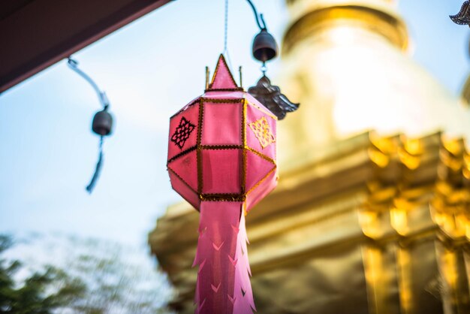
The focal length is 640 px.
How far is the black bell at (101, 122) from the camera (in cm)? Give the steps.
Edges: (103, 109), (103, 136)
Actual size: about 14.0 cm
Apparent size = 136 - 109 = 27 px
Depth = focal length * actual size / apparent size = 640 * 14.0 / 27 = 331.9 cm
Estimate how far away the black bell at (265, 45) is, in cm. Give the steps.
Edges: (263, 29), (263, 62)
Actual size: about 15.1 cm
Apparent size = 62 - 29 = 33 px
Depth = focal length * actual size / apparent size = 640 * 15.1 / 33 = 292.8 cm
